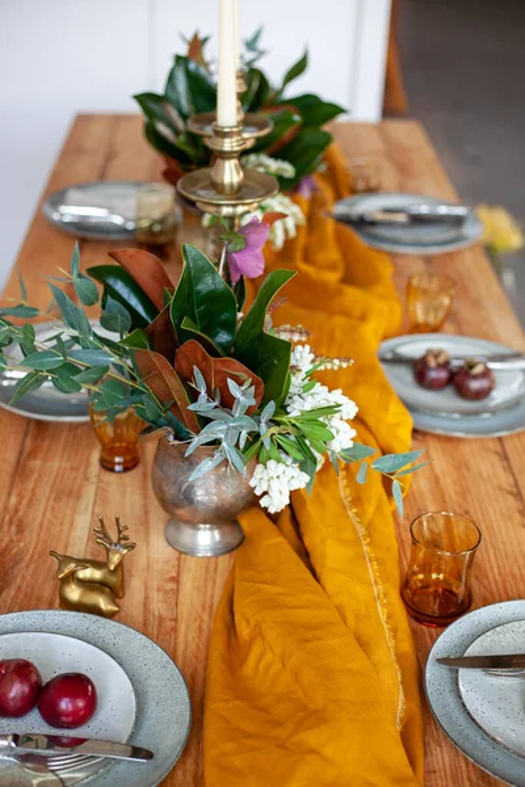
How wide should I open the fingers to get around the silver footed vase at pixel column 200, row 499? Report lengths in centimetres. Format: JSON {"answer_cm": 12.0}
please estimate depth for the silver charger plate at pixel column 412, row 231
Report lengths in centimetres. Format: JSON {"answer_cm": 246.5}
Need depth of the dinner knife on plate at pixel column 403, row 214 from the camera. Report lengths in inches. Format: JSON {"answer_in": 97.6}
